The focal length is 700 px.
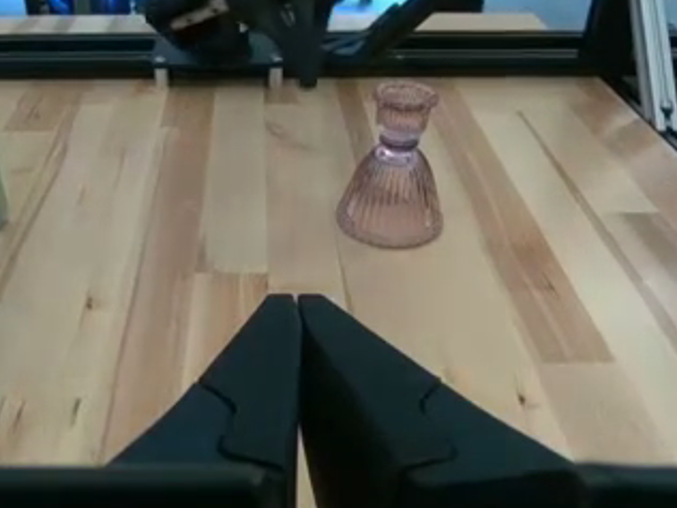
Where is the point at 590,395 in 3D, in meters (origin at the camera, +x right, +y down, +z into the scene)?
(0.123, 0.070, 0.372)

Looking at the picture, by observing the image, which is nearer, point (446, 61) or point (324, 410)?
point (324, 410)

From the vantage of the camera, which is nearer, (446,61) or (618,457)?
(618,457)

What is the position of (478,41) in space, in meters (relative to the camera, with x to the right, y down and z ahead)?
(0.141, -0.218, 0.726)

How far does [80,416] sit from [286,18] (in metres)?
0.281

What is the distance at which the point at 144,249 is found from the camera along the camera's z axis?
1.440 feet

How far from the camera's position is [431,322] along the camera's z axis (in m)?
0.406

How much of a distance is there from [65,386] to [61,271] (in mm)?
97

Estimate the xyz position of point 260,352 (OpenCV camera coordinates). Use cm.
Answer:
(-1.0, 1.2, 8.4)

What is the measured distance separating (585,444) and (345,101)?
0.380 meters

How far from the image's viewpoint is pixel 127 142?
1.809 feet

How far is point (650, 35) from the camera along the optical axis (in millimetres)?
638

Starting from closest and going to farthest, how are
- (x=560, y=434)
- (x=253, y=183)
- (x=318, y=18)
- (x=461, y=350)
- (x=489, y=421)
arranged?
(x=489, y=421)
(x=560, y=434)
(x=461, y=350)
(x=318, y=18)
(x=253, y=183)

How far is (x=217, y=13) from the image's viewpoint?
0.455 meters

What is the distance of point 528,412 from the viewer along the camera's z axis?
35.9 cm

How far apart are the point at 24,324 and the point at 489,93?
47.0 cm

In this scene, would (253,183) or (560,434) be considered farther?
(253,183)

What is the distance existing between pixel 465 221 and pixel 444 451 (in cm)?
43.5

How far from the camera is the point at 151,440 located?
0.062 meters

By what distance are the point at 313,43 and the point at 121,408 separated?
0.265 m

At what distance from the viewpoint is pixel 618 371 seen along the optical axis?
0.386 metres

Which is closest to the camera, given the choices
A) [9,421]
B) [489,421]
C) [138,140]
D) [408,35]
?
[489,421]

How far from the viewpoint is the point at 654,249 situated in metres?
0.479
